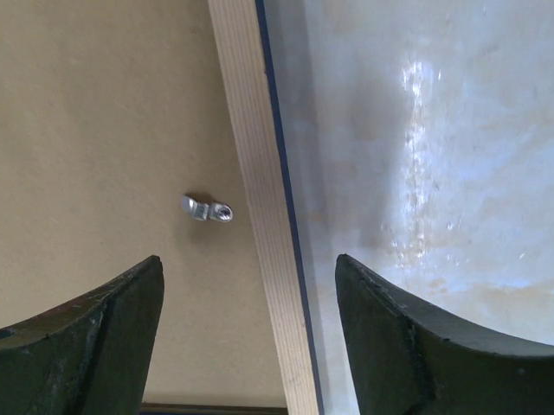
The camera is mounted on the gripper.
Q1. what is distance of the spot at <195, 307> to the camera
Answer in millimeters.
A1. Around 186 millimeters.

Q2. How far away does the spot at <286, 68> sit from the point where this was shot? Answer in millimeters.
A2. It's 137 millimeters away.

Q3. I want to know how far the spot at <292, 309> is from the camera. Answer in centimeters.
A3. I'd say 16.9 centimeters.

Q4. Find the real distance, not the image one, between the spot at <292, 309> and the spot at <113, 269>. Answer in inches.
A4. About 3.6 inches.

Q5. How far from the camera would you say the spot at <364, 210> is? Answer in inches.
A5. Approximately 6.1 inches.

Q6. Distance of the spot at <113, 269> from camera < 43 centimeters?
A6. yes

